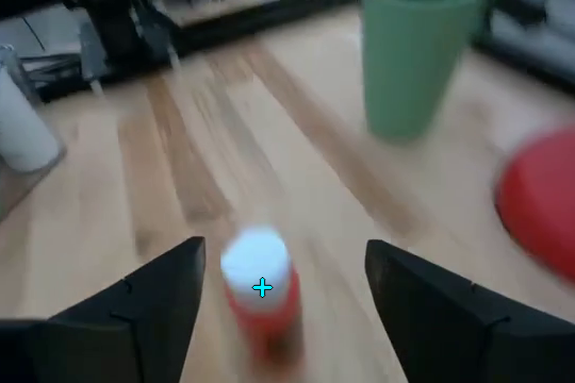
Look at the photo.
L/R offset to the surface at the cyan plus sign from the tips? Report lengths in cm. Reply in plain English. 0.8 centimetres to the left, roughly.
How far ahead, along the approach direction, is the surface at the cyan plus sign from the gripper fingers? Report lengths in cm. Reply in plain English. Something like 1.2 centimetres.
